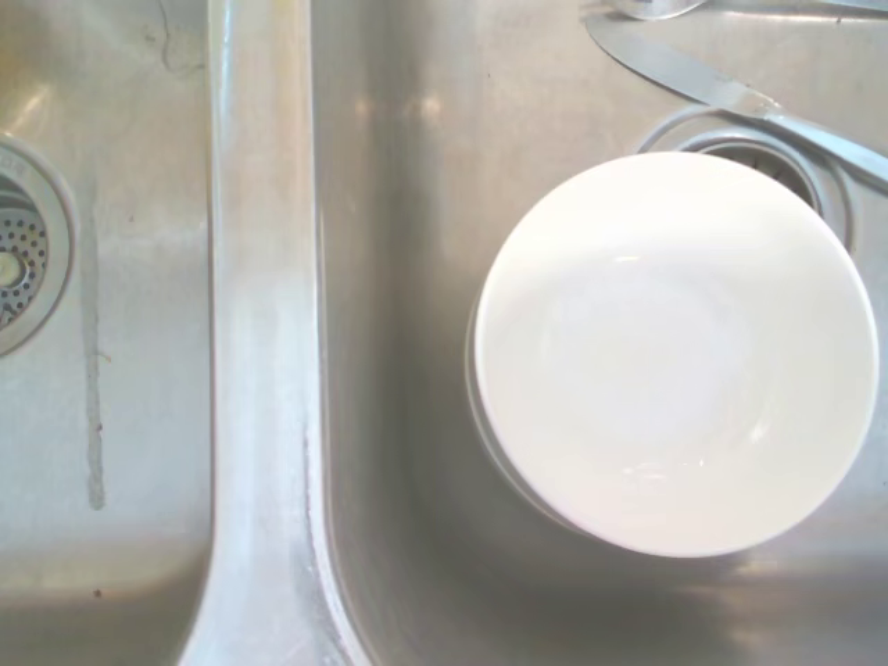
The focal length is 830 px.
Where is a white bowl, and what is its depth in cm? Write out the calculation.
Position in the image: (676, 350)
Edges: (607, 540), (746, 167)
Size in the image = sqrt((746 - 607)^2 + (540 - 167)^2) = 398 px
Physical size ≈ 15.7 cm
Depth = focal length * physical size / size in the image = 830 * 15.7 / 398 = 32.7 cm
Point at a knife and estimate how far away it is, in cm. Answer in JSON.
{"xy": [663, 65], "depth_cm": 44.5}
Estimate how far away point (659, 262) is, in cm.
34.6
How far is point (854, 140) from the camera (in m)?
0.444
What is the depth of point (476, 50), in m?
0.445
